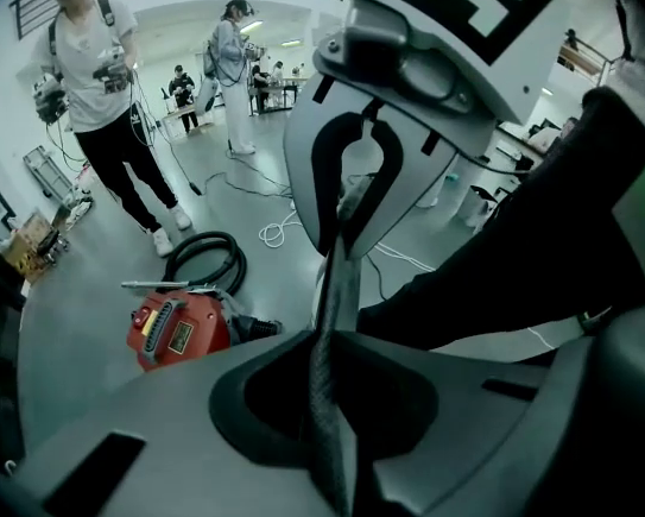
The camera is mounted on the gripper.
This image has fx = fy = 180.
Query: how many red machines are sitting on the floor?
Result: One
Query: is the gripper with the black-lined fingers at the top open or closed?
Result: Closed, pinching a grey strip
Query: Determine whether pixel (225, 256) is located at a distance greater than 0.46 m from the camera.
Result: Yes
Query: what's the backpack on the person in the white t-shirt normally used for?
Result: Carrying belongings or gear
